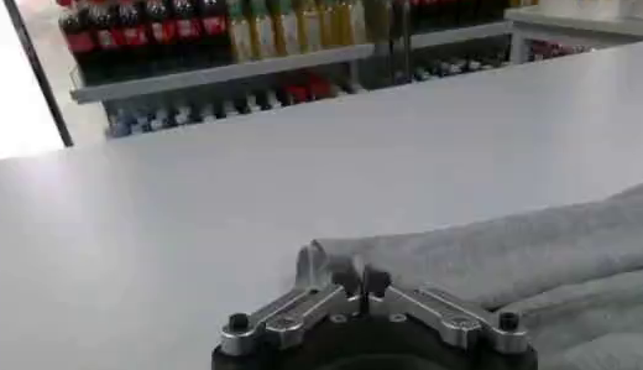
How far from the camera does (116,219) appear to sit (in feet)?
1.084

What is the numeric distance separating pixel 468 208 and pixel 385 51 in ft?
3.460

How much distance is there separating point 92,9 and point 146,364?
1.193 m

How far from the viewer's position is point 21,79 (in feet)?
5.512

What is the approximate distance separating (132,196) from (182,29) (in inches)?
37.13

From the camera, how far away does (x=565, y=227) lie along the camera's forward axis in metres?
0.248

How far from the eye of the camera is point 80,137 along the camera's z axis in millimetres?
1628

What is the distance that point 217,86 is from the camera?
1456 millimetres

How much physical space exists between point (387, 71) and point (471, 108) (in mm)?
850

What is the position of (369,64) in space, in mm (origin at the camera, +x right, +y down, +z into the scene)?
(165, -412, 1391)

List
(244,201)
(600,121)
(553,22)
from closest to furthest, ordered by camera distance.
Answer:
(244,201), (600,121), (553,22)

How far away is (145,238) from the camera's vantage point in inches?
11.76

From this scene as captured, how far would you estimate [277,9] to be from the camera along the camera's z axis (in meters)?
1.219

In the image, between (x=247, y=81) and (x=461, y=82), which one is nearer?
(x=461, y=82)

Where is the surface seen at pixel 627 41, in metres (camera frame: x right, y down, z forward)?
(0.676, -0.317, 0.864)

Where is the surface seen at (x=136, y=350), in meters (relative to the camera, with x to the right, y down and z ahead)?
(-0.092, 0.082, 0.206)

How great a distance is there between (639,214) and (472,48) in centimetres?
148.8

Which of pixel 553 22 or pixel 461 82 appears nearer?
pixel 461 82

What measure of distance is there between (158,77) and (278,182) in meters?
0.976

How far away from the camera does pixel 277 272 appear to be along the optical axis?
0.246 metres

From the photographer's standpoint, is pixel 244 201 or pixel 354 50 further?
pixel 354 50

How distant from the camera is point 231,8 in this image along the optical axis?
1.175m

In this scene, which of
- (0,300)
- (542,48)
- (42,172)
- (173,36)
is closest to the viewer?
(0,300)
